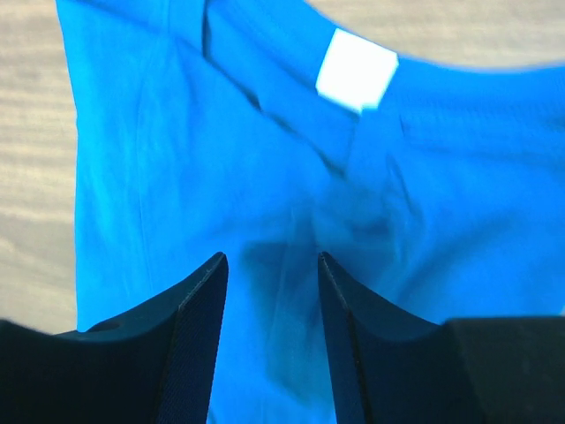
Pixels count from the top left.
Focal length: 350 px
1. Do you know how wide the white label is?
2.7 centimeters
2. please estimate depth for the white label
13.5 centimeters
